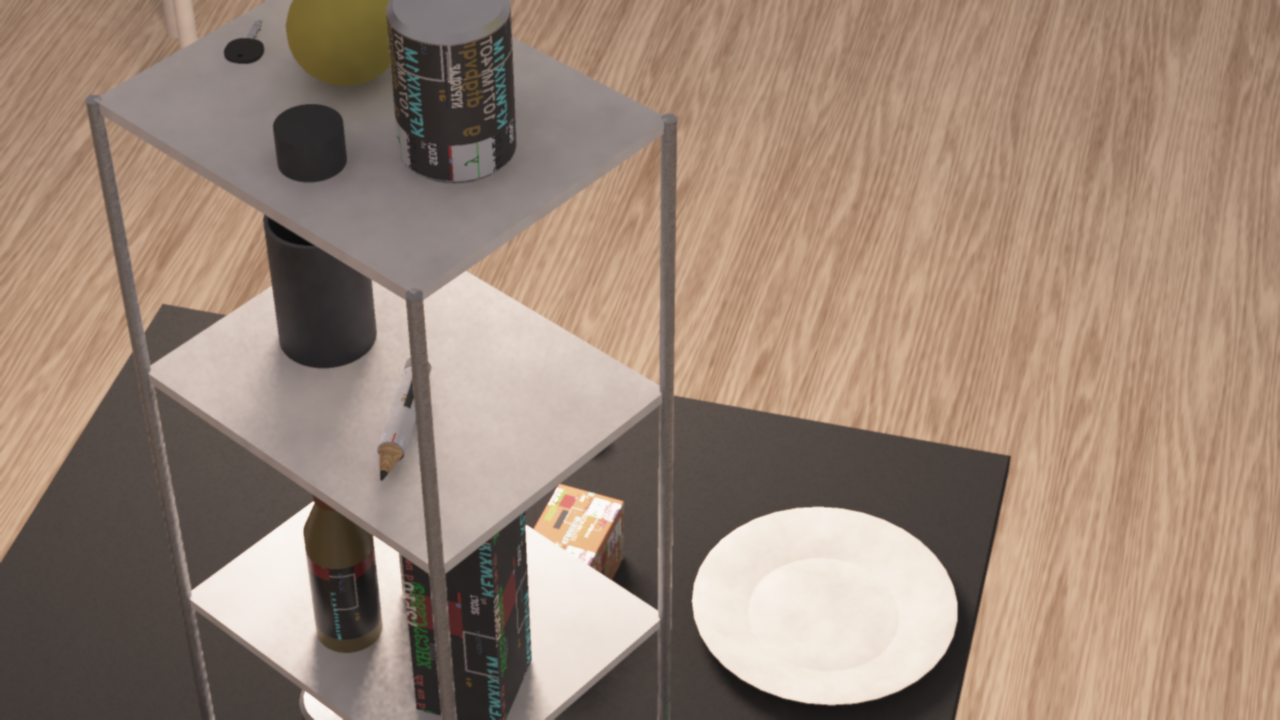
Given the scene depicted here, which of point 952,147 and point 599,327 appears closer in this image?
point 599,327

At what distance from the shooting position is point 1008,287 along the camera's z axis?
3.656 m

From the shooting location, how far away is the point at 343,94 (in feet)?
5.153

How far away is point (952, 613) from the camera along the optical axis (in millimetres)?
2169

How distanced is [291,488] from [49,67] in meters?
1.978

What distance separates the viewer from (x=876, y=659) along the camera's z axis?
2148 mm

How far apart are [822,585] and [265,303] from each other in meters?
0.665

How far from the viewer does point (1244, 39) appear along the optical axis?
4.135 metres

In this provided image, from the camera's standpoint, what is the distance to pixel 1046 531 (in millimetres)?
3282

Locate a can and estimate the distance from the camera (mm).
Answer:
[453, 86], 1448 mm

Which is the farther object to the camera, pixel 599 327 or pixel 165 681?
pixel 599 327

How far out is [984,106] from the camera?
399.4 centimetres

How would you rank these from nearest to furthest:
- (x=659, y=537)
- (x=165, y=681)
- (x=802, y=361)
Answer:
(x=659, y=537) < (x=165, y=681) < (x=802, y=361)

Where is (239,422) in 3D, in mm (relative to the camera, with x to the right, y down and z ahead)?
(-276, 43, 1685)

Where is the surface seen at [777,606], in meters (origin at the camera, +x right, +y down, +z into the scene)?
(0.123, 0.221, 2.196)

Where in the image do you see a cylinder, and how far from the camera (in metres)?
(310, 143), 1.486 metres

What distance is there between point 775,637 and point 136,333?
71.7 cm

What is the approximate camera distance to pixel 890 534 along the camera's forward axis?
7.361 feet

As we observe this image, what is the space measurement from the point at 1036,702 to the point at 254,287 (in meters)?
1.340
